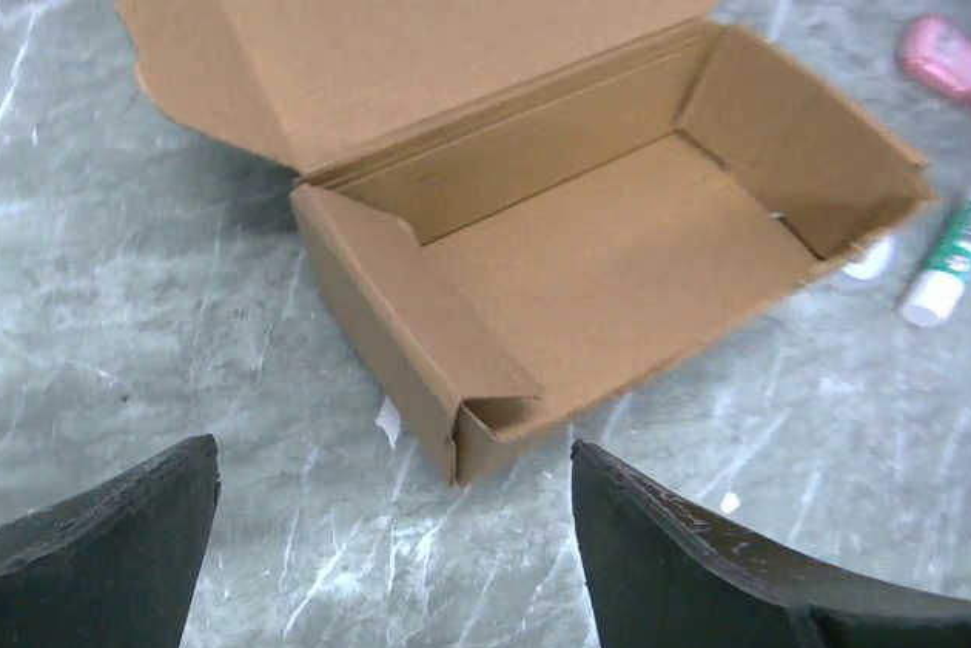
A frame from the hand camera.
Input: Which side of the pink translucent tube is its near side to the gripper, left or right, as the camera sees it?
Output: Left.
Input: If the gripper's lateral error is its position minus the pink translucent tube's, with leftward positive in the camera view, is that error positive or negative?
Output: Positive.
